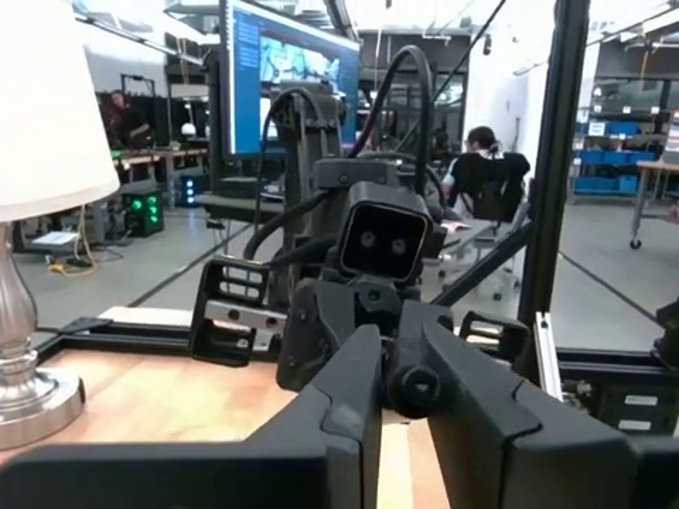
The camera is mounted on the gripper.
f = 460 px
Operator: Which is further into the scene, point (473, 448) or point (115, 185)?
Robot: point (115, 185)
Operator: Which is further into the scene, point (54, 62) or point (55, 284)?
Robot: point (55, 284)
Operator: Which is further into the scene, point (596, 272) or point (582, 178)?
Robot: point (582, 178)
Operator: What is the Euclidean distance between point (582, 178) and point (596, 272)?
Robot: roughly 225 cm
